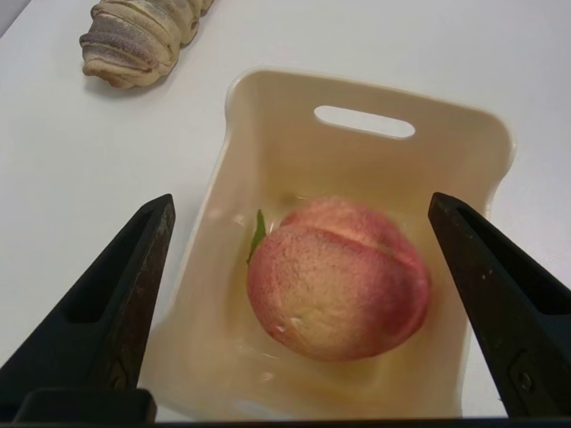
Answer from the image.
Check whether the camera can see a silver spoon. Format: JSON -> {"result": false}
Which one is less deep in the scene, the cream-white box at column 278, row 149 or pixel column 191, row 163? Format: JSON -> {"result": "cream-white box at column 278, row 149"}
